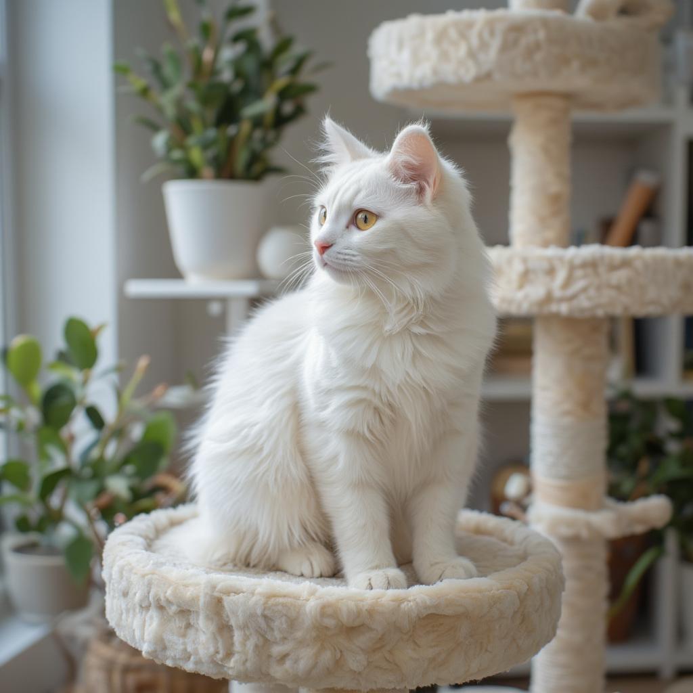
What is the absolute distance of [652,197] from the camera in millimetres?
2150

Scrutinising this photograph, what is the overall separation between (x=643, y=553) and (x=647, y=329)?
611 mm

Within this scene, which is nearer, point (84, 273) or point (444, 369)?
point (444, 369)

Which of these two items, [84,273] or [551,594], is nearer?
[551,594]

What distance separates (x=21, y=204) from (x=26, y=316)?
26 centimetres

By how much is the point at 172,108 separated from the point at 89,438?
0.79 metres

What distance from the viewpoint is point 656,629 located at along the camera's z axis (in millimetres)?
2162

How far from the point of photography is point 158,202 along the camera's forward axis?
208 centimetres

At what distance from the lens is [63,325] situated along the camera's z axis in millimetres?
1865

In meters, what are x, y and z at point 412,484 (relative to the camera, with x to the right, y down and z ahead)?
(0.07, 0.15, 0.89)

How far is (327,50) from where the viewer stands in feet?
7.13

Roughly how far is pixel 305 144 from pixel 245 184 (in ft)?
1.44

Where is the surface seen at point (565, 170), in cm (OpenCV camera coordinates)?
(39, -32, 146)

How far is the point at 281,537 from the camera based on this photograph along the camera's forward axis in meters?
0.91

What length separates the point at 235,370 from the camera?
3.16 feet

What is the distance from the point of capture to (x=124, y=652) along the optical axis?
1545 mm

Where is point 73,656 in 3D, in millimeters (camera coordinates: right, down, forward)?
(-633, 717, 1884)

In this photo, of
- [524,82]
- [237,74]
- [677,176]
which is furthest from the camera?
[677,176]

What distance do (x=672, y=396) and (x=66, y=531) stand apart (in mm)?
1498

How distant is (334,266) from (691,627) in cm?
180

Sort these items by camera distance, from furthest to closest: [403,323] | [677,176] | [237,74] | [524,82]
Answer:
[677,176], [237,74], [524,82], [403,323]

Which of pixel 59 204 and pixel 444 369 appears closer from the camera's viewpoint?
pixel 444 369

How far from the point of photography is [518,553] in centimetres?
98
